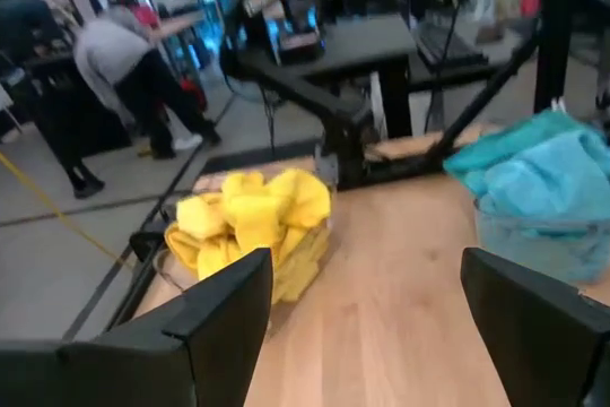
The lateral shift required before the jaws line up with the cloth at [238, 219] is 0.131m to the left.
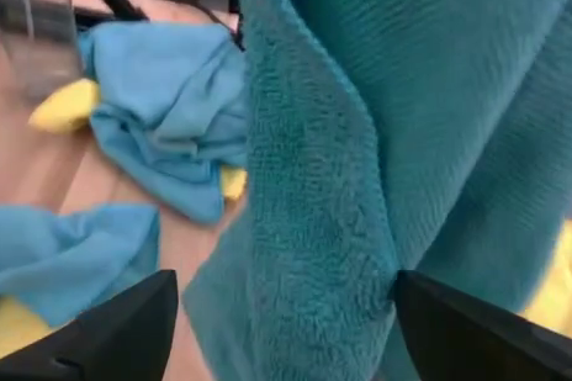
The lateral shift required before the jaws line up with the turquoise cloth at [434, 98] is 0.034m to the right.
